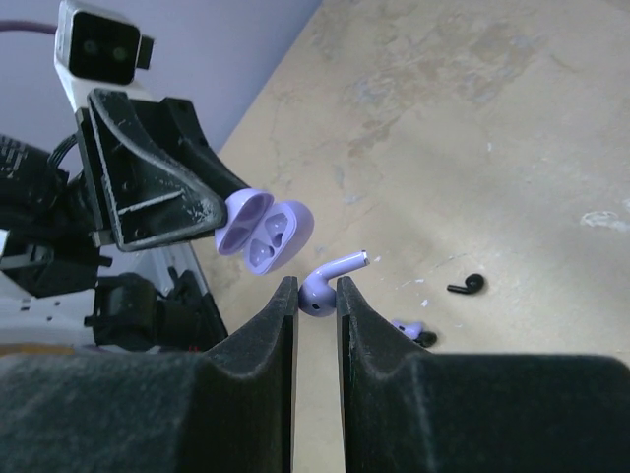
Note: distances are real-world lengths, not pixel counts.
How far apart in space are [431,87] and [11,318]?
50.3 centimetres

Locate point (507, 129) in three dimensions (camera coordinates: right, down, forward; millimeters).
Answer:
(171, -103, 352)

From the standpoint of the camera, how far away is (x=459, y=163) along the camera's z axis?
375mm

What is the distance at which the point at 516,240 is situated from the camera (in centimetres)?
31.9

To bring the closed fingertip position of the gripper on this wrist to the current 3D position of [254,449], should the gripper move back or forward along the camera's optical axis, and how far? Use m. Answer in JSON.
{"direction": "back", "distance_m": 0.088}

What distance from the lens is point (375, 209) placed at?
425mm

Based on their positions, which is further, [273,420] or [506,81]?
[506,81]

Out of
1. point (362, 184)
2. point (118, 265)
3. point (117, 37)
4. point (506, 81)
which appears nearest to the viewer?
point (117, 37)

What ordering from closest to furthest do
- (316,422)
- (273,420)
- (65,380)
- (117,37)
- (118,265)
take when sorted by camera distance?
(65,380)
(273,420)
(117,37)
(316,422)
(118,265)

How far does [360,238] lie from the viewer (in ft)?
1.401

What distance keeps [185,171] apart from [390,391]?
19.6cm

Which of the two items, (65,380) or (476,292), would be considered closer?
(65,380)

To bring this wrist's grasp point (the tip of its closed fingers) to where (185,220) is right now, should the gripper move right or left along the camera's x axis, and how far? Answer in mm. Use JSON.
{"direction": "left", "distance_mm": 75}

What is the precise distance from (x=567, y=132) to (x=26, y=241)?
0.453 meters

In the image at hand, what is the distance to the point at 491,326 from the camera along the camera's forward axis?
0.312 meters

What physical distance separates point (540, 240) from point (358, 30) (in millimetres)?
393

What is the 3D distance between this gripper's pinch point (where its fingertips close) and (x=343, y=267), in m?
0.012

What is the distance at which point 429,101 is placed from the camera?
41.9cm

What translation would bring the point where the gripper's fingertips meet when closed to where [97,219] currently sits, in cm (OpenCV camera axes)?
(-14.1, -3.0, 9.3)

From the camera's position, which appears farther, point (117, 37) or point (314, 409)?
point (314, 409)

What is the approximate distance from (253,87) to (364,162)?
34.1 cm

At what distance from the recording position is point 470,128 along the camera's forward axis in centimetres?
37.8

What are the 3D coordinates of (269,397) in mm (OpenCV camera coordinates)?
(-7, 22, 55)

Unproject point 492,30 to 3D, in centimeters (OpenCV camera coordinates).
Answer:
(17.6, -21.8, 39.3)

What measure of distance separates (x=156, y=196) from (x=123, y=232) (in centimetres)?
3.0

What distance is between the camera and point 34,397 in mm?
33

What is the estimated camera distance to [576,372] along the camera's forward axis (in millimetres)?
34
